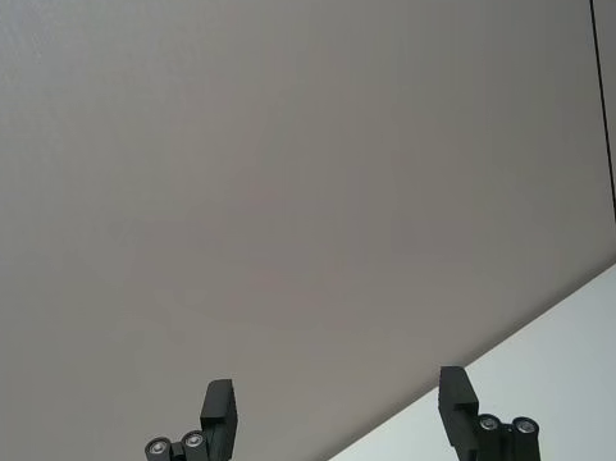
Q: The point at column 129, row 444 closer than 78 cm to the lens?
A: Yes
Q: Camera distance of the point at column 453, row 185?
A: ~42.4 cm
Q: Answer this for the image: the point at column 421, row 339 closer to the camera than the point at column 283, row 327?
A: No
Q: Compute the depth of the point at column 393, row 150 in camera coordinates.
A: ~38.8 cm
